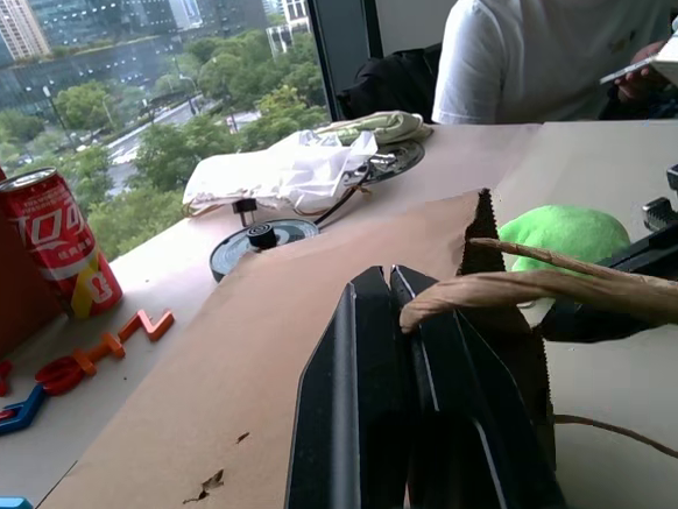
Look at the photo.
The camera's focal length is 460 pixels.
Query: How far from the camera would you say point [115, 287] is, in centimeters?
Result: 47.1 centimeters
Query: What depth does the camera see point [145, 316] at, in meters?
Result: 0.426 meters
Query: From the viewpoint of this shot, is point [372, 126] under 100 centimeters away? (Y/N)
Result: Y
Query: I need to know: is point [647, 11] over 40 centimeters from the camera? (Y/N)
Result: Y
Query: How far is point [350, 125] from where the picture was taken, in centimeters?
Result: 68.2 centimeters
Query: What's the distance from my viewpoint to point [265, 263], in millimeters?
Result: 249 millimeters
